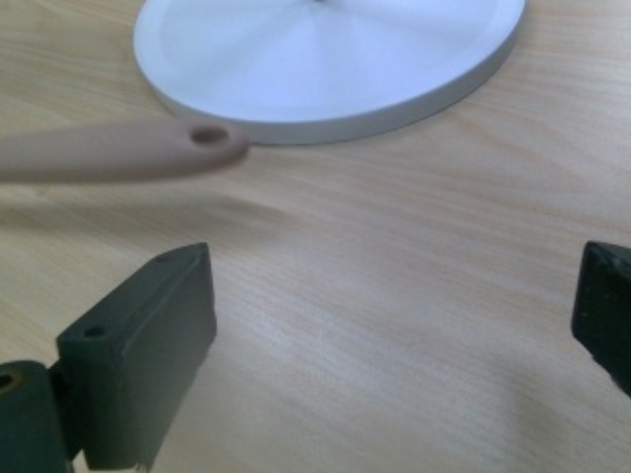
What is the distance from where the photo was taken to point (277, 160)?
0.598 ft

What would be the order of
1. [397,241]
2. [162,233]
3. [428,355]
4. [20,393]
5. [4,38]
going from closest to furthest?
[20,393] → [428,355] → [397,241] → [162,233] → [4,38]

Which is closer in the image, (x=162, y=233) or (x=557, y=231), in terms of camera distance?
(x=557, y=231)

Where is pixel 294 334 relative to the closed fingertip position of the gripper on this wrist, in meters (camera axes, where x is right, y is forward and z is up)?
(-0.025, 0.026, -0.025)

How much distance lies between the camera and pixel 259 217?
167 millimetres

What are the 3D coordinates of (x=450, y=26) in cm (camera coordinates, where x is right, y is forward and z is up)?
(6.4, 19.7, 9.9)

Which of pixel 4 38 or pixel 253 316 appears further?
pixel 4 38

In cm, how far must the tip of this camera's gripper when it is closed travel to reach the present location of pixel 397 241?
4.0

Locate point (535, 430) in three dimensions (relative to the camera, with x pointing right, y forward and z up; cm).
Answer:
(5.9, 10.9, -5.2)

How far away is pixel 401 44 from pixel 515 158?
79mm

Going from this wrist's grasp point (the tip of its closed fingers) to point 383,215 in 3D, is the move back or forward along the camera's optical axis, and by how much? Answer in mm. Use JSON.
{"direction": "forward", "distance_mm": 46}

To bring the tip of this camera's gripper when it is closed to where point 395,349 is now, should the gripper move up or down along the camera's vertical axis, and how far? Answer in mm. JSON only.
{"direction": "down", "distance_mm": 28}

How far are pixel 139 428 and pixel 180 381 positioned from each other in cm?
1.3

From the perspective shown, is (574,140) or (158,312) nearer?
(158,312)

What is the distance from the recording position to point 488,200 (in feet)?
0.50

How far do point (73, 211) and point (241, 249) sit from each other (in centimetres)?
7.9

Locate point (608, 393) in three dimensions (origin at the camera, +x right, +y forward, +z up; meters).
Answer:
(0.080, 0.110, -0.043)

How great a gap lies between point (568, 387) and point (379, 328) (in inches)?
2.19

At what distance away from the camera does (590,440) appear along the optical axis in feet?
0.34

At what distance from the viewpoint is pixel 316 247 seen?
0.506ft

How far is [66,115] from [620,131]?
255 mm

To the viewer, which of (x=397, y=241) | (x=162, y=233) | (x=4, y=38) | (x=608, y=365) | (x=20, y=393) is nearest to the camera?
(x=20, y=393)

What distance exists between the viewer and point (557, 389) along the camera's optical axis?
113 millimetres

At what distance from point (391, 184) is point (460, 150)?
0.03 metres

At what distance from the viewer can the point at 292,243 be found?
0.516 ft

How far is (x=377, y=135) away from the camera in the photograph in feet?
0.59

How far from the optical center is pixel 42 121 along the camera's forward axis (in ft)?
0.74
